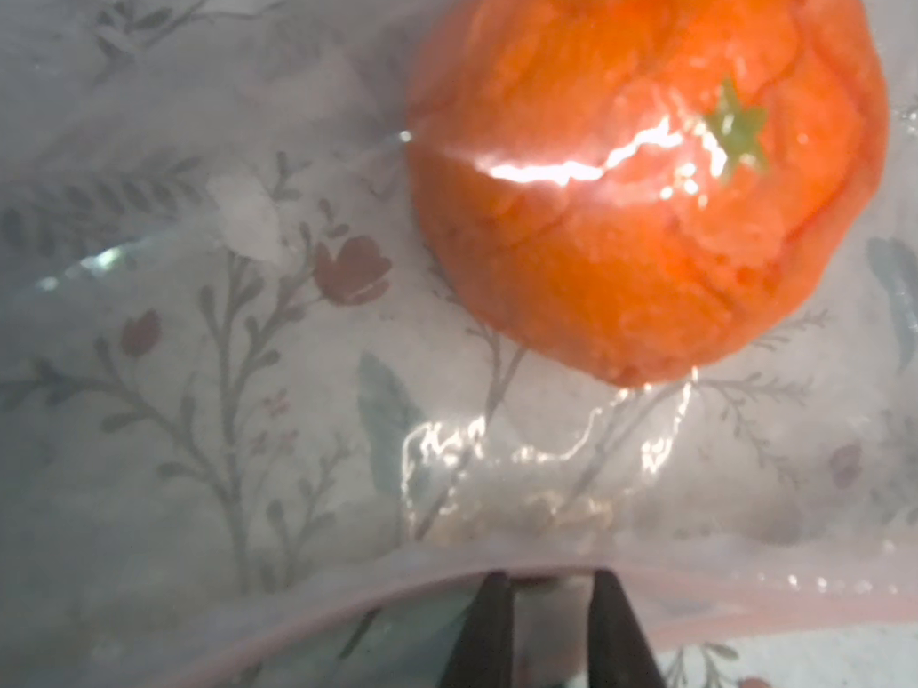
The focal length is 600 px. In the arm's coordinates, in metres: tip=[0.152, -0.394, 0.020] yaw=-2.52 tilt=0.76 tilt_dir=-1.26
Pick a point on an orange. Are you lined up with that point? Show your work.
Orange: at (643, 127)
Going straight down, the gripper lands at: (537, 592)
Gap right in the picture ≈ 0.004 m
Gap up in the picture ≈ 0.060 m
Picture right, in the arm's axes = (cos(yaw), sin(yaw)) = (cos(-2.52), sin(-2.52)) = (-0.813, -0.582)
Picture up, in the arm's axes = (-sin(yaw), cos(yaw)) = (0.582, -0.813)
Move = gap right × picture right + gap up × picture up = 0.004 × (-0.813, -0.582) + 0.060 × (0.582, -0.813) = (0.032, -0.051) m
Target = tip + move = (0.152, -0.394) + (0.032, -0.051) = (0.184, -0.445) m
Distance to move = √(0.032² + (-0.051)²) = 0.060 m
Lined up (within 0.02 m)? 0.060 ≥ 0.02, so no
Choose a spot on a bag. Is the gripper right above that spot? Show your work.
Bag: at (62, 193)
Going straight down, the gripper lands at: (537, 592)
Gap right in the picture ≈ -0.077 m
Gap up in the picture ≈ 0.059 m
Picture right, in the arm's axes = (cos(yaw), sin(yaw)) = (cos(-2.52), sin(-2.52)) = (-0.813, -0.582)
Picture up, in the arm's axes = (-sin(yaw), cos(yaw)) = (0.582, -0.813)
Move = gap right × picture right + gap up × picture up = -0.077 × (-0.813, -0.582) + 0.059 × (0.582, -0.813) = (0.097, -0.003) m
Target = tip + move = (0.152, -0.394) + (0.097, -0.003) = (0.249, -0.397) m
Distance to move = √(0.097² + (-0.003)²) = 0.097 m
Lined up (within 0.02 m)? 0.097 ≥ 0.02, so no
